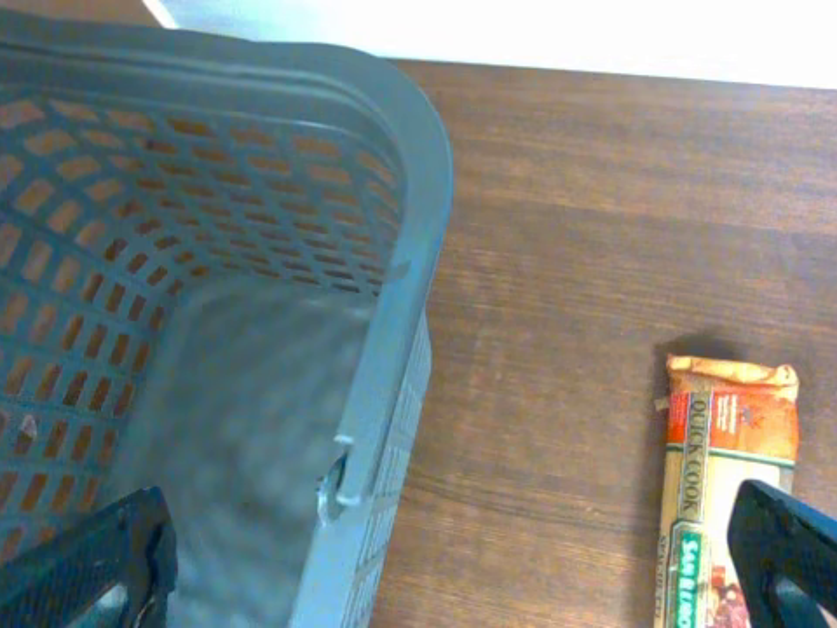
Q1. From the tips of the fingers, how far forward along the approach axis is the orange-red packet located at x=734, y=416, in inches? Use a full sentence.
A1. Counting only the direction the gripper points, the orange-red packet located at x=734, y=416 is ahead of the jaw tips by 10.3 in.

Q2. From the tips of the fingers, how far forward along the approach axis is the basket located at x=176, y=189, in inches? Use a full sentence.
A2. Counting only the direction the gripper points, the basket located at x=176, y=189 is ahead of the jaw tips by 11.3 in.

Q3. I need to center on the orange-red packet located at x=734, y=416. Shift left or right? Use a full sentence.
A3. Relative to the gripper, the orange-red packet located at x=734, y=416 is on the right.

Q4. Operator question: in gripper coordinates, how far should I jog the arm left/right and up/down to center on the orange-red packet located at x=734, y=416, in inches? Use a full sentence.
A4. In the gripper's frame, pointing the fingers straight at the orange-red packet located at x=734, y=416 calls for a shift of 7.9 in to the right and 6.7 in down.

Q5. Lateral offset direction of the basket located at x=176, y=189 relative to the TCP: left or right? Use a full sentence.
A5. In the photo, the basket located at x=176, y=189 is found to the left of the gripper.

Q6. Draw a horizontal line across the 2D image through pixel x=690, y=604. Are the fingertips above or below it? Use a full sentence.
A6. The fingertips appear above pixel x=690, y=604 in the 2D image.

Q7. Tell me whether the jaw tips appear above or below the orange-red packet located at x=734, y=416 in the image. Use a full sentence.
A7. The jaw tips appear below the orange-red packet located at x=734, y=416 in the image.

